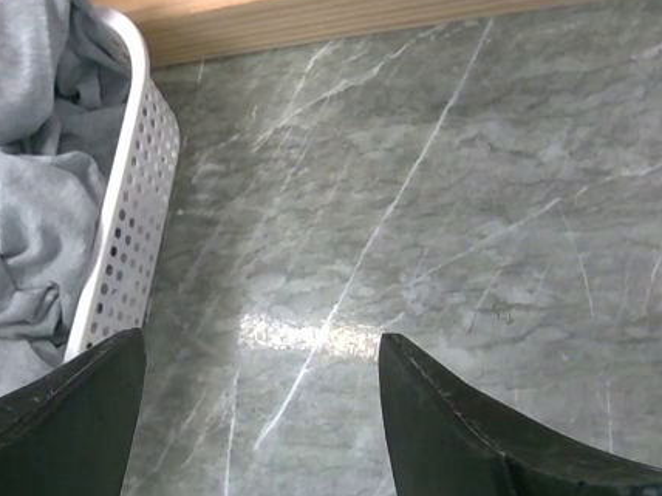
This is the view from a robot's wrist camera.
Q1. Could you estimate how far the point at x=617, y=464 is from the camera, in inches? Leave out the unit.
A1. 3.0

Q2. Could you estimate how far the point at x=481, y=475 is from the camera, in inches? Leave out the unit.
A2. 2.9

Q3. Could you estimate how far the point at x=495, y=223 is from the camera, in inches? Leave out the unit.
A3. 14.0

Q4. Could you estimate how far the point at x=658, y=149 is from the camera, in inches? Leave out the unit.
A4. 13.4

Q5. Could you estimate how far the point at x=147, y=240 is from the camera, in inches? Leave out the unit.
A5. 15.5

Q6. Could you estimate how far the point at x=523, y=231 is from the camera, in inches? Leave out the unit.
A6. 13.7

